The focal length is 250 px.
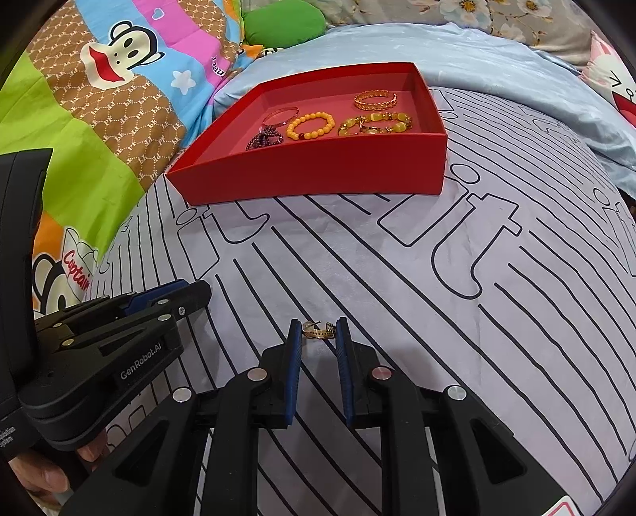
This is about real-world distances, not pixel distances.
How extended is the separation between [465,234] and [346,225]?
0.080 m

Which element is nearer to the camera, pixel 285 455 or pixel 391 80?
pixel 285 455

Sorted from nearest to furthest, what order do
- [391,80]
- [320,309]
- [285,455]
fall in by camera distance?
1. [285,455]
2. [320,309]
3. [391,80]

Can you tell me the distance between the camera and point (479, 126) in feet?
0.635

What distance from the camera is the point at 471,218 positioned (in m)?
0.142

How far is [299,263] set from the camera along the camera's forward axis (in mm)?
158

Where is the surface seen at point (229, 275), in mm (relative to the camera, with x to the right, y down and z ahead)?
(-64, 6, 169)

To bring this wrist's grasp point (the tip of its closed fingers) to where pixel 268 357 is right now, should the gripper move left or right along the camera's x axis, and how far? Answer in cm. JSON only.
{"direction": "left", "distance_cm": 2.1}

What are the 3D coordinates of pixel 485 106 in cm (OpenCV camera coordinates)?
(22.4, -21.6, 21.9)

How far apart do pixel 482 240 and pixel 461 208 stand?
0.095 ft

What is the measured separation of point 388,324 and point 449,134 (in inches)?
7.91

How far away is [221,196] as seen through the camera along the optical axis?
0.209m

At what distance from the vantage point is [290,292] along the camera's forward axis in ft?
0.490

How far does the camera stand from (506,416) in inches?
3.08

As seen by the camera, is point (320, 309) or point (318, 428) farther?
point (320, 309)

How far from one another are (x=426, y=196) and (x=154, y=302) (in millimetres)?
188

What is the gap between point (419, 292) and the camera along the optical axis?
0.128m

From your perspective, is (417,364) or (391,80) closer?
(417,364)

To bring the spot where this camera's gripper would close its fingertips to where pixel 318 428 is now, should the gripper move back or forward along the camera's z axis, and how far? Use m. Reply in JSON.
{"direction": "back", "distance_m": 0.025}

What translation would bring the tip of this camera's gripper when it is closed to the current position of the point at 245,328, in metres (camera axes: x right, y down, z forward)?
(-0.047, 0.001, 0.015)

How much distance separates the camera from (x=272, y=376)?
0.080 m

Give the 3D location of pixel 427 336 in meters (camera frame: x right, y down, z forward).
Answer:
(0.056, 0.036, 0.114)

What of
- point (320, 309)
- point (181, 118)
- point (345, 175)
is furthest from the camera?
point (181, 118)

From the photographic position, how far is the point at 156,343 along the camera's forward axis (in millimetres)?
84

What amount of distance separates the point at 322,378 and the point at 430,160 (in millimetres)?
143

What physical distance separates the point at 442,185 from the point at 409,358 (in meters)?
0.115

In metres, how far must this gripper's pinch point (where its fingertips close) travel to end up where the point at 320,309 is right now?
0.016
